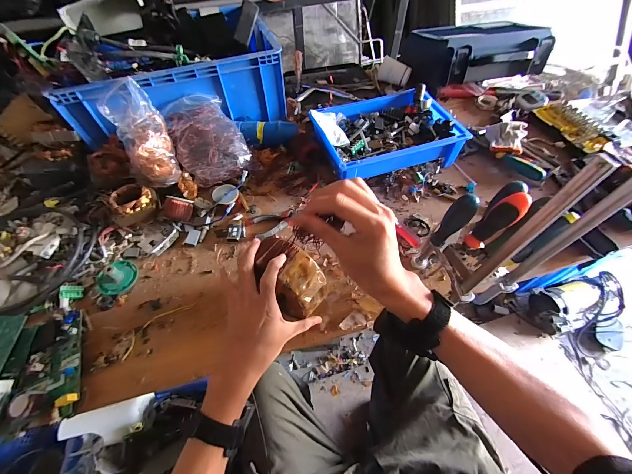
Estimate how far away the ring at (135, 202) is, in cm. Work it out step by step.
Edges: (108, 202), (157, 202)
Real size ≈ 9.9 cm
Apparent size = 157 - 108 = 49 px
Focal length ≈ 270 px
Distance from the camera = focal length × real size / apparent size = 270 × 9.9 / 49 = 54.6 cm
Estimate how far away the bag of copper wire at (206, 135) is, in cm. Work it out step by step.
Edges: (187, 96), (226, 182)
Real size ≈ 21.7 cm
Apparent size = √((226 - 187)² + (182 - 96)²) = 94 px
Distance from the camera = focal length × real size / apparent size = 270 × 21.7 / 94 = 62.3 cm
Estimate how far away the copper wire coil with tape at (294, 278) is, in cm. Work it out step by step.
Edges: (260, 244), (317, 307)
Real size ≈ 12.6 cm
Apparent size = √((317 - 260)² + (307 - 244)²) = 85 px
Distance from the camera = focal length × real size / apparent size = 270 × 12.6 / 85 = 40.0 cm
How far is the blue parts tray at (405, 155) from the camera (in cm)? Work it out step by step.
Edges: (328, 161), (469, 130)
Real size ≈ 34.7 cm
Apparent size = √((469 - 328)² + (161 - 130)²) = 144 px
Distance from the camera = focal length × real size / apparent size = 270 × 34.7 / 144 = 65.1 cm
